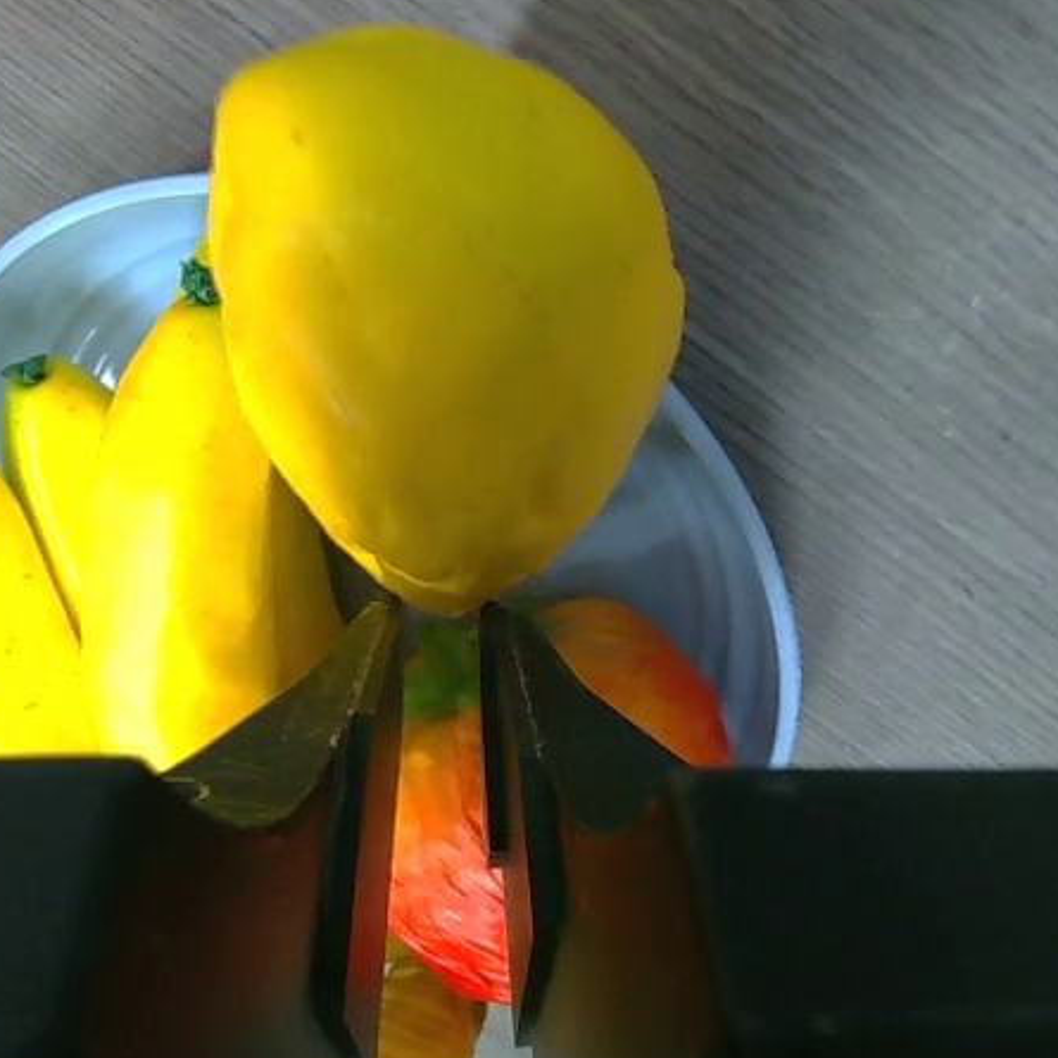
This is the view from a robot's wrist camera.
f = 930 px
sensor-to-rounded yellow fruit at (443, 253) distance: 9.9 centimeters
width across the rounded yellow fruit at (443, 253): 5.5 centimeters
